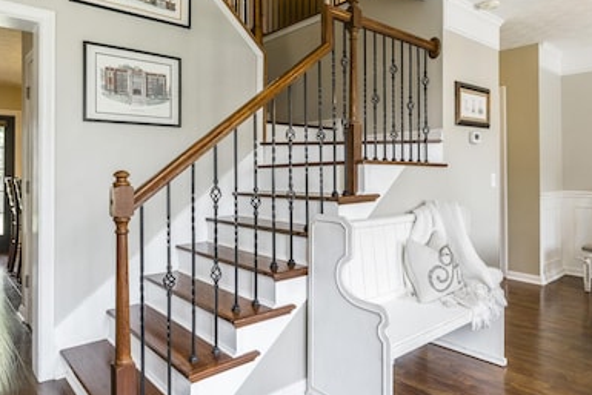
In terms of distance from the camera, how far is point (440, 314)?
8.06ft

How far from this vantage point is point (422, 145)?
335 cm

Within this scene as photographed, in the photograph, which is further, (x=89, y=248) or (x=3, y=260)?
(x=3, y=260)

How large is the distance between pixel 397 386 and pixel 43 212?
2.16 metres

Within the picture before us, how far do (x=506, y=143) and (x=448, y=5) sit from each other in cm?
212

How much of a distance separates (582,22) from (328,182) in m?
2.99

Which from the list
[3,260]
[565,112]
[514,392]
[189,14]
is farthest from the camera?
[3,260]

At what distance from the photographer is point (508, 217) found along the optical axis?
4865mm

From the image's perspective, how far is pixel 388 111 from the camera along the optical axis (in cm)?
355

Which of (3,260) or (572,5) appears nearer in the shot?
(572,5)

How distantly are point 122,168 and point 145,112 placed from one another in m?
0.38

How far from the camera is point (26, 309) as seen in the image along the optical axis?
3391 mm

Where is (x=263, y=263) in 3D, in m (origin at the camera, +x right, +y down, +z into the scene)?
(-0.18, 0.35, 2.45)

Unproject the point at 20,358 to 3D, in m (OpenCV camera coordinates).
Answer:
(-1.69, 0.98, 2.81)

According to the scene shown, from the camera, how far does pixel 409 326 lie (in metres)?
2.28

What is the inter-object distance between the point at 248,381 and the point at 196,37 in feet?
7.24

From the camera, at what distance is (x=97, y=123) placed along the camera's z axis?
263cm

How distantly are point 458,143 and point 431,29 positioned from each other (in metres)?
0.90

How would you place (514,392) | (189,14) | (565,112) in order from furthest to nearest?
(565,112), (189,14), (514,392)

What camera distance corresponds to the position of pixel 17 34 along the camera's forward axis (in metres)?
4.13

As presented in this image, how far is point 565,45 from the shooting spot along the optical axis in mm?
4648

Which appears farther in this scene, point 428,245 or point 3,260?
point 3,260

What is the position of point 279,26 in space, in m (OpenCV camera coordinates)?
(-0.18, -1.79, 4.56)
